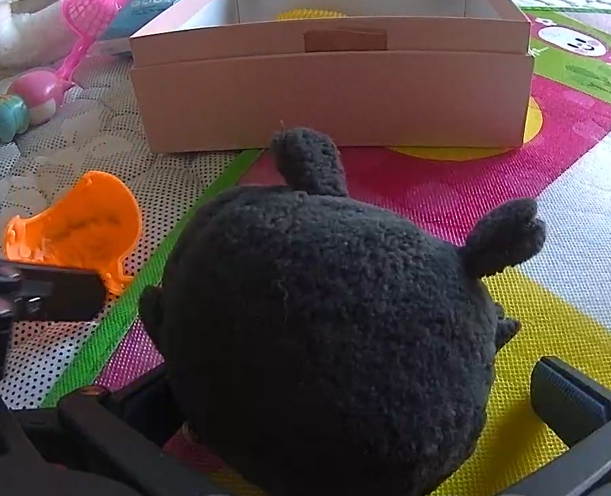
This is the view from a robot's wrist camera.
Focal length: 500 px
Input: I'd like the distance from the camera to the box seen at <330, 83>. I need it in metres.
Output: 0.228 metres
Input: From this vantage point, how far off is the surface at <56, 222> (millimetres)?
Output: 185 millimetres
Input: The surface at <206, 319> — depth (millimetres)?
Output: 90 millimetres
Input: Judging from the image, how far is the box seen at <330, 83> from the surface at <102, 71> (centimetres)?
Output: 25.4 centimetres
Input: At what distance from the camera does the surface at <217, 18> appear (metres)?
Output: 0.336 metres
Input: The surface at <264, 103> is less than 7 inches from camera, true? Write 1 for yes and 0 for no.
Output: 0
